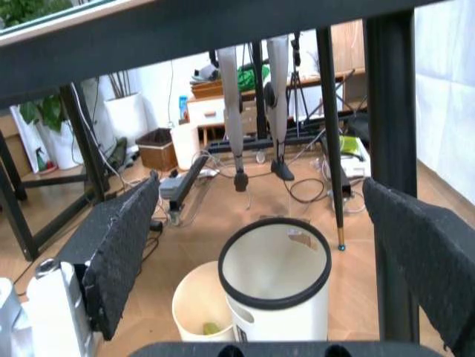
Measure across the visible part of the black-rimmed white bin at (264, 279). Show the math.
Actual span ~ 19.0 cm
Edges: (220, 280), (327, 278)
Span in pixels = sqrt((327 - 220)**2 + (280 - 278)**2) = 107 px
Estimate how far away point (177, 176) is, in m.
1.970
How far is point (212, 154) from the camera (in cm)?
203.9
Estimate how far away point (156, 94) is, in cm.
275.5
